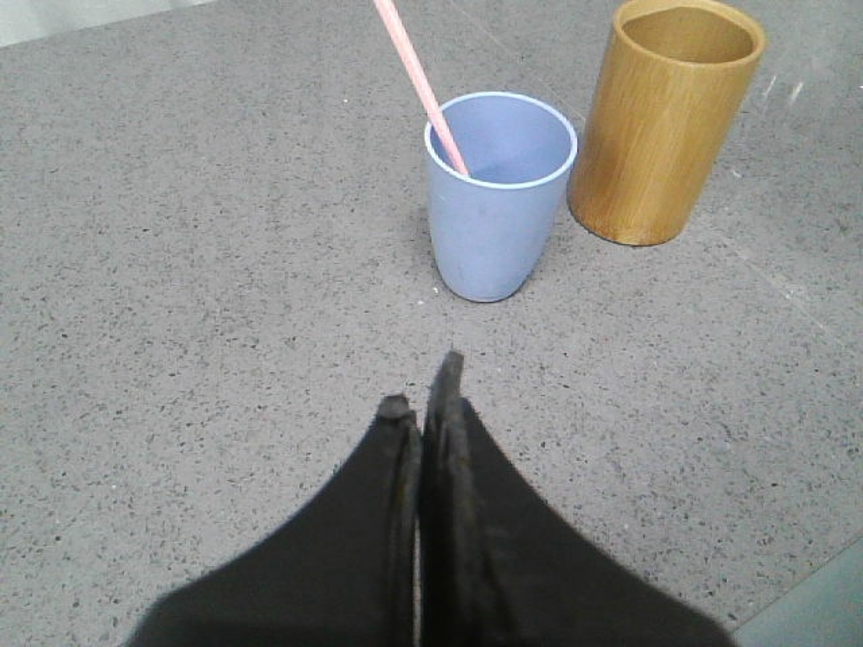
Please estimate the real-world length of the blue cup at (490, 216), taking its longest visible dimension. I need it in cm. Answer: 11.7 cm
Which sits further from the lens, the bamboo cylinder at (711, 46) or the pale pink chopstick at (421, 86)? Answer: The bamboo cylinder
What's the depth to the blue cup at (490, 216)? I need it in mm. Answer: 329 mm
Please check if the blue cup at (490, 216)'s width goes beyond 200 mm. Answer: No
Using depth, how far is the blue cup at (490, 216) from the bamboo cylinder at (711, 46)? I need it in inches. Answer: 7.2 in
